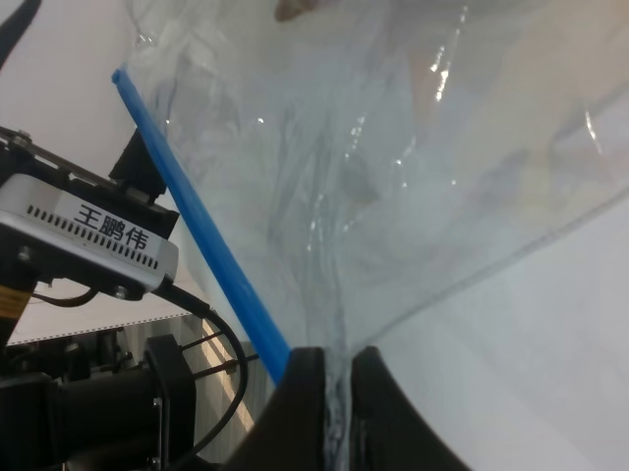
Query: From the camera, how far is the surface at x=65, y=315?
Result: About 58.0 inches.
Query: The surface at x=65, y=315 and the surface at x=100, y=98: distance?
Result: About 33.0 inches.
Query: Please give distance of the surface at x=52, y=76 from the surface at x=29, y=51.
Result: About 1.6 inches.
Query: I want to know how far the surface at x=52, y=76 is from the camera.
Result: About 29.8 inches.
Query: The surface at x=29, y=51 is how far from the camera?
Result: About 28.5 inches.
